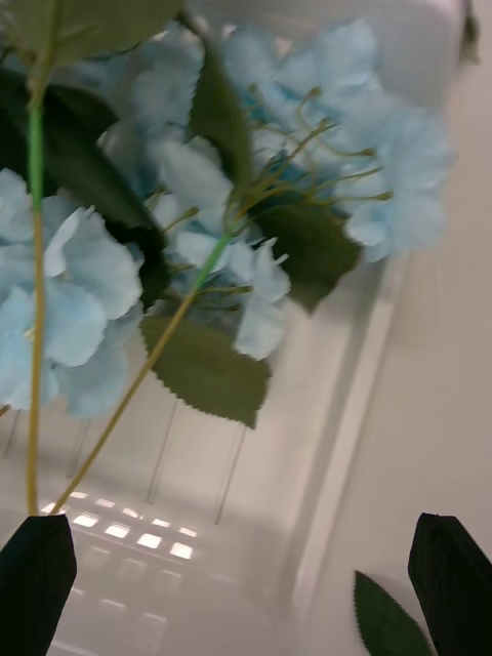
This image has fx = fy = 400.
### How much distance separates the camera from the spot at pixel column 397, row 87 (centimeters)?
23.3 centimeters, roughly.

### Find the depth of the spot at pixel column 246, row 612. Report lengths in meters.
Depth: 0.244 meters.

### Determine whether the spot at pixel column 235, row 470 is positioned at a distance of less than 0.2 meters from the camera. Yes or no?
No

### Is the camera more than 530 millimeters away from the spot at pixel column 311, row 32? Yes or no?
No

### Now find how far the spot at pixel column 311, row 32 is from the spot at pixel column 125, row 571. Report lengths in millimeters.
332 millimeters or so.

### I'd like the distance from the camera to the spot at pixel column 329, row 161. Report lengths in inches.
I'd say 8.5 inches.

